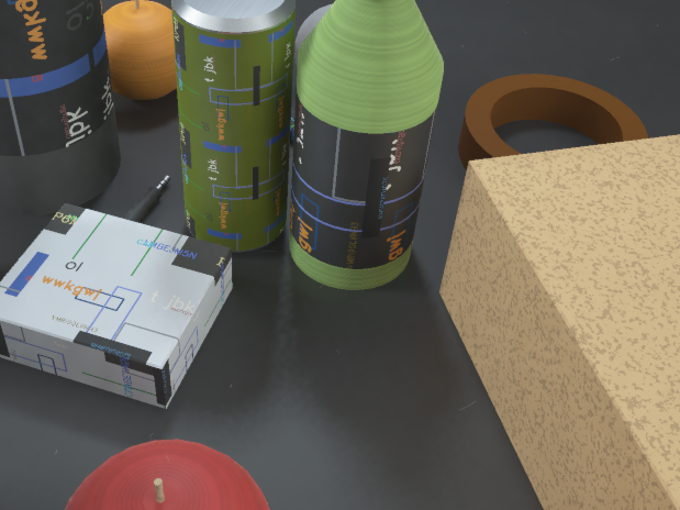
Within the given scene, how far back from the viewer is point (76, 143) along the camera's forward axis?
442 mm

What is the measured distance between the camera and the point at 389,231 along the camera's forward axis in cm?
41.6

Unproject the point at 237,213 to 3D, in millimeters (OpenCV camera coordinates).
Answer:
(-50, -20, 427)

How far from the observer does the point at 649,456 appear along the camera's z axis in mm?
280

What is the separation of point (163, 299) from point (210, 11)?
0.125m

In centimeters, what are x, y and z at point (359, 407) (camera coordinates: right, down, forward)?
(0.9, 6.7, 38.9)

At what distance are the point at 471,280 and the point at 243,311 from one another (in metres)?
0.110

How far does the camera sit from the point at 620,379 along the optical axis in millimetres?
301

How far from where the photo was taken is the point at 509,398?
14.82 inches

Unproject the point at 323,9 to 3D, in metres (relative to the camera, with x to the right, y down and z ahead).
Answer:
(-0.010, -0.147, 0.527)

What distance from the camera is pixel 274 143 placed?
408 mm

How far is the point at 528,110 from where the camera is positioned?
54.9 centimetres

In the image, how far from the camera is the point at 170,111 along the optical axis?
0.533 metres

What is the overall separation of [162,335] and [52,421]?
0.195 ft

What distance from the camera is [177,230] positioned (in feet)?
1.508

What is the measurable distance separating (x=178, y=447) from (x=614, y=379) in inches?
5.87
